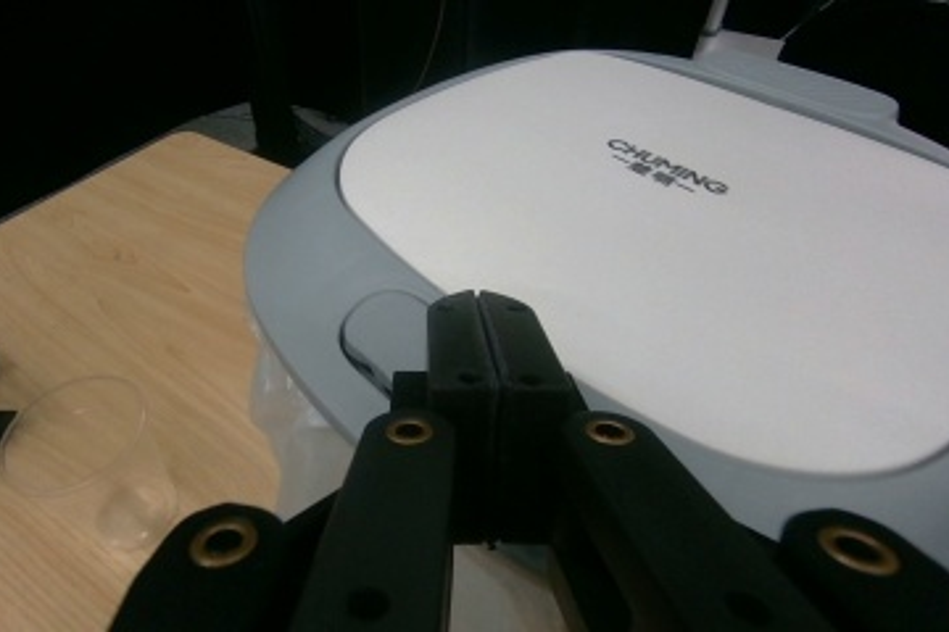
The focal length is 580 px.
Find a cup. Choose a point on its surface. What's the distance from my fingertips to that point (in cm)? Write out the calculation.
Where the fingertips would meet: at (463, 348), depth ≈ 11.2 cm
Cup: at (80, 454), depth ≈ 33.0 cm
Forward = object depth - fingertip depth = 33.0 - 11.2 = 21.8 cm
Right of the fingertips ≈ -20.5 cm
Down from the fingertips ≈ 7.4 cm
Distance = sqrt(forward^2 + right^2 + down^2) = sqrt(21.8^2 + (-20.5)^2 + 7.4^2) = 30.8 cm
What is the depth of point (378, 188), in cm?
16.2
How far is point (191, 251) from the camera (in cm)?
53.2
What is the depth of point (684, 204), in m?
0.156
